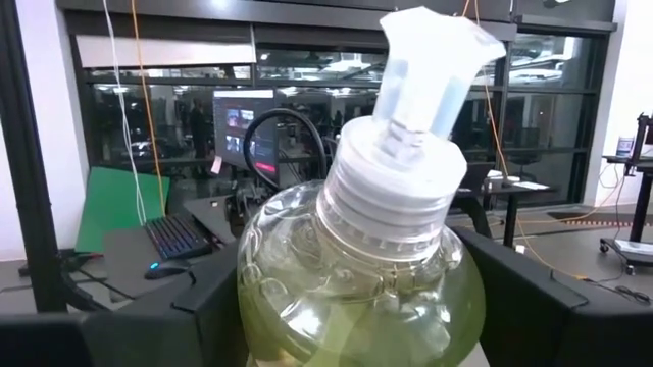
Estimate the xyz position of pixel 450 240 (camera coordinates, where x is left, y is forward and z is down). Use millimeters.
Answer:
(-30, 84, 14)

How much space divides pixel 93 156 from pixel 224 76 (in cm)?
159.3

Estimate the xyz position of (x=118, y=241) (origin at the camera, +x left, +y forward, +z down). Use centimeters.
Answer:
(83.2, 126.9, 22.2)

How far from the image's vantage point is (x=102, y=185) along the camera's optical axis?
10.617ft

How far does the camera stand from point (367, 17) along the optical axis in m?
3.85

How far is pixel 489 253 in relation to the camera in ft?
0.28

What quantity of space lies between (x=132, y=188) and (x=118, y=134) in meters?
0.62

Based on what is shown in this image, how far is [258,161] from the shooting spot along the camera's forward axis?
4.120 ft

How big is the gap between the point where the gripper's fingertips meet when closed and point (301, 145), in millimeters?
3749

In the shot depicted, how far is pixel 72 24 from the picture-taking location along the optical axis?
3119 millimetres

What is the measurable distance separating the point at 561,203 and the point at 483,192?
3.08 meters

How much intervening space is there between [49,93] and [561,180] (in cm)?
633.4

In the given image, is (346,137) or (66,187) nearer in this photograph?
(346,137)

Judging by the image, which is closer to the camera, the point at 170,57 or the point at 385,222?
the point at 385,222

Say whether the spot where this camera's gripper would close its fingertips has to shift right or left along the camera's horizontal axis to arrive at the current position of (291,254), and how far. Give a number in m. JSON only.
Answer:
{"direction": "left", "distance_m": 0.020}

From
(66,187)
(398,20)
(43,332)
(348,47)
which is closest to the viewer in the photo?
(43,332)

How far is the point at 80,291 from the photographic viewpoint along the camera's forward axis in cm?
63.6

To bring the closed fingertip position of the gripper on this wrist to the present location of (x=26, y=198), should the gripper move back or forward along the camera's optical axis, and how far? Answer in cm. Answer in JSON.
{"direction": "forward", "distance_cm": 46.0}

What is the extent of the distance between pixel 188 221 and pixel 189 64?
2.65m

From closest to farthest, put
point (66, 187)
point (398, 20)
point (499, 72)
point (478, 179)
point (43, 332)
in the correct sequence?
point (43, 332) → point (398, 20) → point (478, 179) → point (66, 187) → point (499, 72)

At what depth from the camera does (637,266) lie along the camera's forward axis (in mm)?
2945

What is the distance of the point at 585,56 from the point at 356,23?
330.4 centimetres

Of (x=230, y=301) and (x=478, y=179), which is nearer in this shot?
(x=230, y=301)

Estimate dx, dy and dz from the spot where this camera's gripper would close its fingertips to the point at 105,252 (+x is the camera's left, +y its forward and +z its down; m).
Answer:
(0.834, 1.071, 0.229)

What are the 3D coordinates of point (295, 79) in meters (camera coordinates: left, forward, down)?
(0.457, 3.951, -1.256)

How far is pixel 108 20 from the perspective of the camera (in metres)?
3.18

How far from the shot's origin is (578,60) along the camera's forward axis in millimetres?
4531
